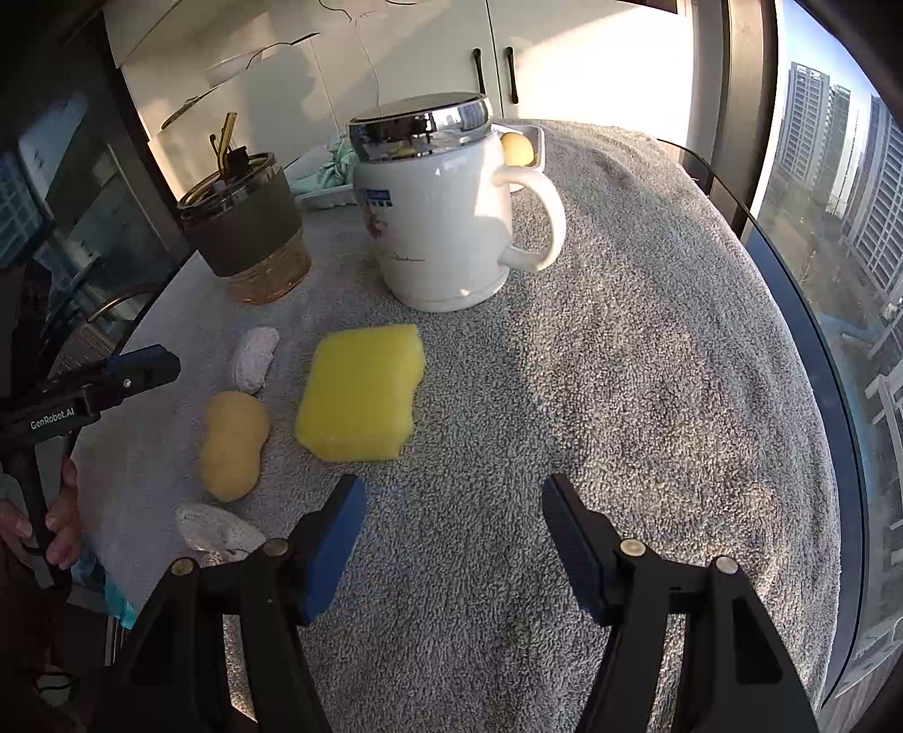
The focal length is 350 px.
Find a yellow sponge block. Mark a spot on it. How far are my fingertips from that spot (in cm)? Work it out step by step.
Where the fingertips would meet: at (455, 486), depth ≈ 12.9 cm
Yellow sponge block: at (362, 392), depth ≈ 15.5 cm
Ahead = object depth - fingertip depth = 15.5 - 12.9 = 2.6 cm
Right of the fingertips ≈ -4.3 cm
Down from the fingertips ≈ -3.6 cm
Total distance = sqrt(ahead^2 + right^2 + down^2) = sqrt(2.6^2 + (-4.3)^2 + (-3.6)^2) = 6.2 cm
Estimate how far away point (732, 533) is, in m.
0.11
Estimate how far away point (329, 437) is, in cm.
14.3
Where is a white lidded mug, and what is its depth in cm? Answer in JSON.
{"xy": [446, 215], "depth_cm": 15.5}
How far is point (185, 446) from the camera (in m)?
0.19
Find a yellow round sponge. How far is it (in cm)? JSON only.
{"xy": [517, 148], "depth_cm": 26.6}
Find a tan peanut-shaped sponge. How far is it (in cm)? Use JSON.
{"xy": [233, 446], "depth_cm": 14.7}
